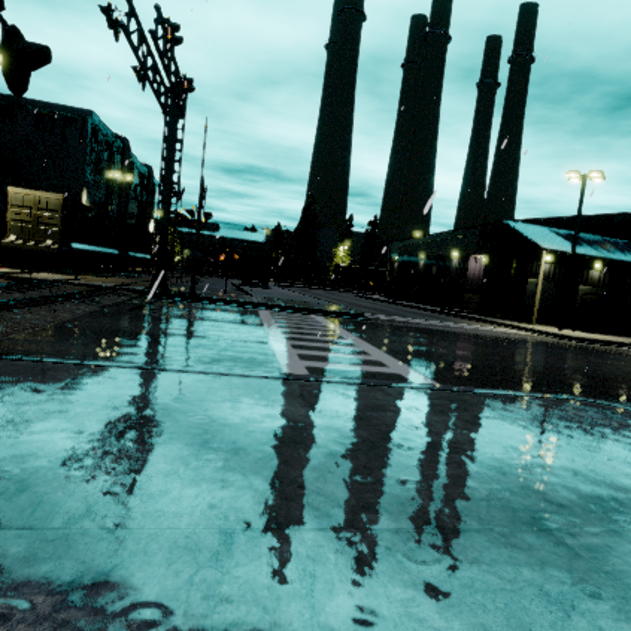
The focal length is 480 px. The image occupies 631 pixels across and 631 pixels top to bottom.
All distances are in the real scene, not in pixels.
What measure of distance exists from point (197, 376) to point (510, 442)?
3.69 metres

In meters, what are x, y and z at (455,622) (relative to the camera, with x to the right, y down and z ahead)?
(0.59, 1.29, 1.93)

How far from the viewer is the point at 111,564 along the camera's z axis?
2160 millimetres

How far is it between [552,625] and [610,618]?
32 cm

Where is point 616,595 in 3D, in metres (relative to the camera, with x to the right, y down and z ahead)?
(1.48, 1.37, 2.19)

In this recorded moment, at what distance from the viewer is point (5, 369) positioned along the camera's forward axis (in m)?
5.39

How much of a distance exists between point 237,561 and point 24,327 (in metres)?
9.08

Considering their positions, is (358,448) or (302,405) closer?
(358,448)

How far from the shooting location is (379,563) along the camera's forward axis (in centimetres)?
232

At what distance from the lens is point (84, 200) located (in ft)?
173

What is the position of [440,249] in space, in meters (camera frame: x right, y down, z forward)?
(13.45, -6.93, 50.06)

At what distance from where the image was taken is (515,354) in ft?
49.5

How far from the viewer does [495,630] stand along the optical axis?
1902 millimetres

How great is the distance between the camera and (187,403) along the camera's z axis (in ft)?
15.7

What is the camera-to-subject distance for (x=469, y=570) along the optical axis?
2.31m

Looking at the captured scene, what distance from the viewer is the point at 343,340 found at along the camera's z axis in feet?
44.2

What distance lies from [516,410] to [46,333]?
8438 millimetres

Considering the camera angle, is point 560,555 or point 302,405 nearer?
point 560,555

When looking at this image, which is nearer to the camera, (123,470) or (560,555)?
(560,555)

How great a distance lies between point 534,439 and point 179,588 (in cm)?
390

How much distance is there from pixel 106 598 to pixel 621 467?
13.8 ft

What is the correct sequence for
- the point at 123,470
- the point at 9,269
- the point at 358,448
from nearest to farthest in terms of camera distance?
1. the point at 123,470
2. the point at 358,448
3. the point at 9,269

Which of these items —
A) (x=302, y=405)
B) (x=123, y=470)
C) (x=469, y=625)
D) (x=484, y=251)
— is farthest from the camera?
(x=484, y=251)
